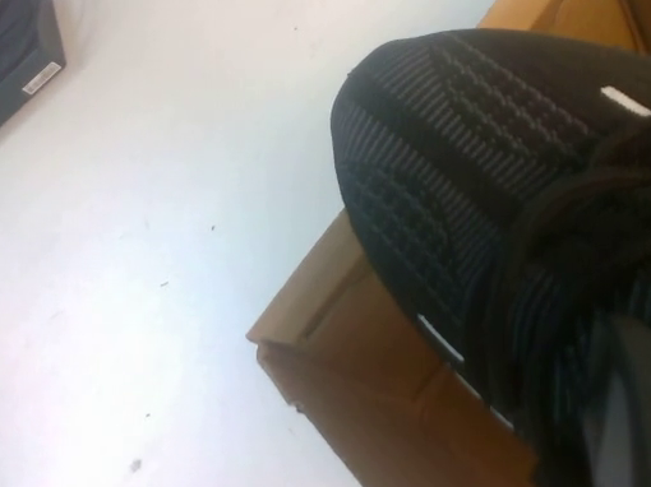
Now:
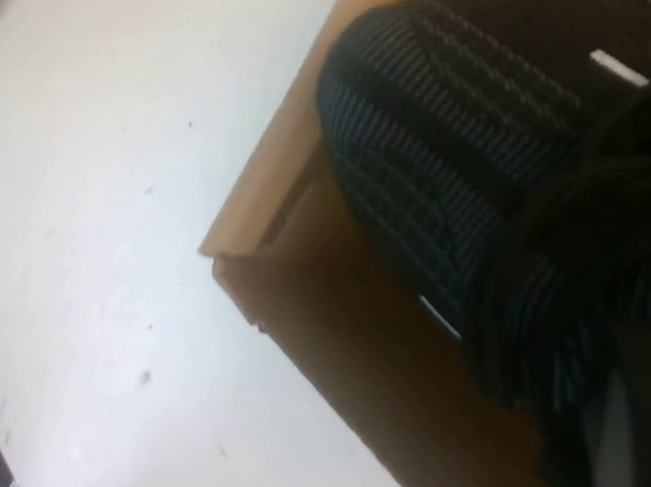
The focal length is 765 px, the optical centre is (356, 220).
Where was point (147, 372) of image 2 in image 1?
[138, 461]
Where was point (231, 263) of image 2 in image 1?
[274, 349]
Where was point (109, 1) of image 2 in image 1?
[148, 111]
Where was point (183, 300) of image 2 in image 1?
[185, 392]
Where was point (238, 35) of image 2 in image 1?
[269, 154]
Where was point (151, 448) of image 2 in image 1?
out of view
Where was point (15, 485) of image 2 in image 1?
out of view
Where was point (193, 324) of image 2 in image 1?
[192, 417]
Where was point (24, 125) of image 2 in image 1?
[46, 212]
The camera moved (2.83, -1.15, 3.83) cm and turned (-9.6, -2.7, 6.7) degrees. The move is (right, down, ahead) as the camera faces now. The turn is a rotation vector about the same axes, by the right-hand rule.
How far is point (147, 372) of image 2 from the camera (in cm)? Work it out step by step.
Match in image 1: (138, 461)
Lens distortion: small
Without the rotation = (138, 461) rotated by (9.6, 2.7, -6.7) degrees = (205, 345)
Shift in x = 205 - 147 = 58 px
Pixels from centre = 205 - 356 = -151 px
Depth = (focal length * move right - pixels from centre * move ahead) / shift = (765 * 2.83 - (-151) * 3.83) / 58 = (2164.95 - (-578.33)) / 58 = 2743.28 / 58 = 47.3 cm
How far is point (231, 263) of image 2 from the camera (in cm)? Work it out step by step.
Match in image 1: (274, 349)
Lens distortion: small
Without the rotation = (274, 349) rotated by (9.6, 2.7, -6.7) degrees = (319, 226)
Shift in x = 319 - 231 = 88 px
Pixels from centre = 319 - 356 = -37 px
Depth = (focal length * move right - pixels from centre * move ahead) / shift = (765 * 2.83 - (-37) * 3.83) / 88 = (2164.95 - (-141.71)) / 88 = 2306.66 / 88 = 26.2 cm
